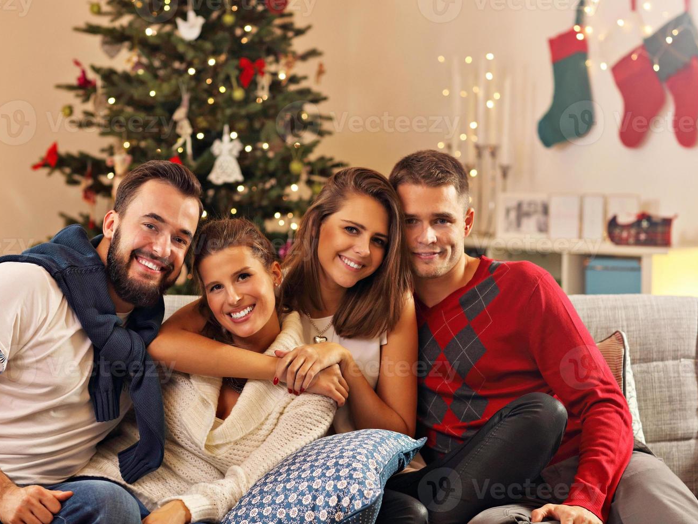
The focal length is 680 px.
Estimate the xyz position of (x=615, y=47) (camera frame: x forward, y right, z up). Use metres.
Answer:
(3.56, 1.39, 1.12)

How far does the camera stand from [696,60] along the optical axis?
10.4 feet

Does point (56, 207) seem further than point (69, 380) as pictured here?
Yes

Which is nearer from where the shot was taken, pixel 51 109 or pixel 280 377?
pixel 280 377

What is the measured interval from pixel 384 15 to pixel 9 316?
4.20 m

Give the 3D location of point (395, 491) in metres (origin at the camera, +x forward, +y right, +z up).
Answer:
(1.47, 0.10, -0.50)

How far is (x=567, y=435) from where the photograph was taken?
158 cm

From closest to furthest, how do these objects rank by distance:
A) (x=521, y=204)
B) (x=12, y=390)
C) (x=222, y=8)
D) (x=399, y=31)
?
(x=12, y=390)
(x=222, y=8)
(x=521, y=204)
(x=399, y=31)

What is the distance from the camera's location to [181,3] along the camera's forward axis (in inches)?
119

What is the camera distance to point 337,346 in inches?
61.3

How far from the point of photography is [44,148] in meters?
4.10

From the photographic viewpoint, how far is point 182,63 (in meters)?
3.09

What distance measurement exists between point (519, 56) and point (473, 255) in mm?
1219

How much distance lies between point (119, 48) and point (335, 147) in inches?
86.5

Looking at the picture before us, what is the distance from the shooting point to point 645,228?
127 inches

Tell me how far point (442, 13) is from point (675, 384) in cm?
326

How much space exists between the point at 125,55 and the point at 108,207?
1058mm

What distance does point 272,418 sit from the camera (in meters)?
1.50

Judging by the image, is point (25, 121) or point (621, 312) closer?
point (621, 312)

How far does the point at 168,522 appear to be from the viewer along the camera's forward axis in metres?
1.28

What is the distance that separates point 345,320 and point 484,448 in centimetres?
45

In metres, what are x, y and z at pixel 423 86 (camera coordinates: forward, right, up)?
(4.70, 0.52, 1.21)

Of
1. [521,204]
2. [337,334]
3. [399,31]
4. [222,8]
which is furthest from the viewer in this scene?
[399,31]
